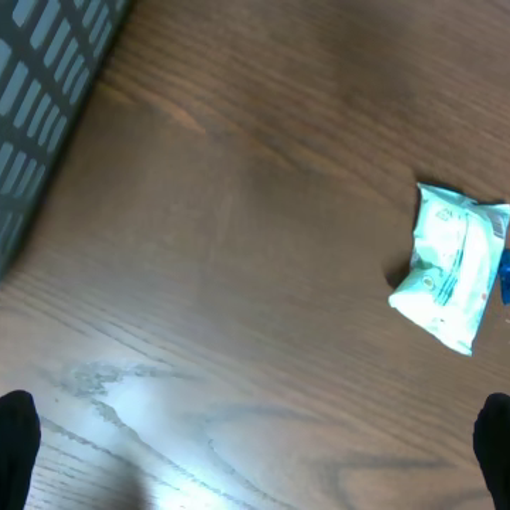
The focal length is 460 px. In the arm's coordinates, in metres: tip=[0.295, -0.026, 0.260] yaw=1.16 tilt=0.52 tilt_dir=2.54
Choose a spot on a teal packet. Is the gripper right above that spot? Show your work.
Teal packet: pixel (449, 265)
Spot straight below the gripper: (214, 315)
Gap right in the picture: about 0.175 m
Gap up in the picture: about 0.040 m
Picture right, in the arm's axes = (cos(yaw), sin(yaw)) = (cos(1.16), sin(1.16)) = (0.399, 0.917)
Picture up, in the arm's axes = (-sin(yaw), cos(yaw)) = (-0.917, 0.399)
Move = gap right * picture right + gap up * picture up = 0.175 * (0.399, 0.917) + 0.040 * (-0.917, 0.399) = (0.033, 0.176) m
Goal = tip + move = (0.295, -0.026) + (0.033, 0.176) = (0.328, 0.150) m
Length of the move = sqrt(0.033^2 + 0.176^2) = 0.179 m
Lined up (within 0.02 m)? 0.179 >= 0.02, so no
